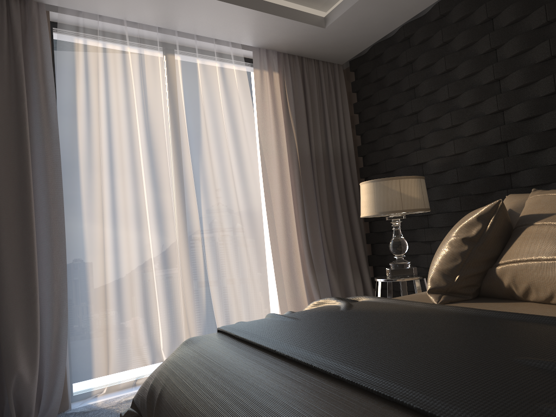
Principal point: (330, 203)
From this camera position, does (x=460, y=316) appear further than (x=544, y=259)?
No

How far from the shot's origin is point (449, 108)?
3.40 metres

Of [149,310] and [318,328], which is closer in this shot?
[318,328]

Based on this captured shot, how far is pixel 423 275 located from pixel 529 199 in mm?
1259

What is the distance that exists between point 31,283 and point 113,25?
69.8 inches

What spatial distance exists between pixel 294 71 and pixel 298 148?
682 mm

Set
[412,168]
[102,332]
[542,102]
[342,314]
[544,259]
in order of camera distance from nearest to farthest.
1. [544,259]
2. [342,314]
3. [542,102]
4. [102,332]
5. [412,168]

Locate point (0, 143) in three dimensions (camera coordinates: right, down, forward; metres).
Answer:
(-1.85, -0.34, 2.68)

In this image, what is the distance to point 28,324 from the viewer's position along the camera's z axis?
2605mm

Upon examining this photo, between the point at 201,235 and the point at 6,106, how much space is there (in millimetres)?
1407

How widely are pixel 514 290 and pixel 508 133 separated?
1502mm

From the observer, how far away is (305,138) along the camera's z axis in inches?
162

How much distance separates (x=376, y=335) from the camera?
4.31ft

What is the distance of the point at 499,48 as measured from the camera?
301 centimetres

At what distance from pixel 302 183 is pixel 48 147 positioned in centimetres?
190

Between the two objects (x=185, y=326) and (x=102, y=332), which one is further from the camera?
(x=185, y=326)

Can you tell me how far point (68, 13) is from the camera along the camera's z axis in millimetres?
3077

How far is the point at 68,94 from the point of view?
3.01 m

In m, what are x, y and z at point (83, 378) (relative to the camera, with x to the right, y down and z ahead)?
(-1.51, 1.07, 2.92)

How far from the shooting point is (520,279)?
1660mm

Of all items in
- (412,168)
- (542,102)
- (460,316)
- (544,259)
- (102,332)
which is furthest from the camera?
(412,168)

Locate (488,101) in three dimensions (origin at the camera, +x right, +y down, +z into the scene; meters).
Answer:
(1.02, -0.66, 3.07)

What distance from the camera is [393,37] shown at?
3.91 metres
